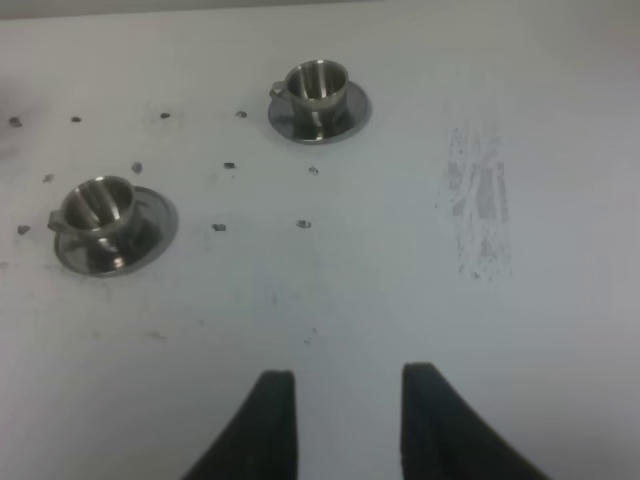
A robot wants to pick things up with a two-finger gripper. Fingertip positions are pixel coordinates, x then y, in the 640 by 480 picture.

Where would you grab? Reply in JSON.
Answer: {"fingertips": [[57, 258], [159, 208]]}

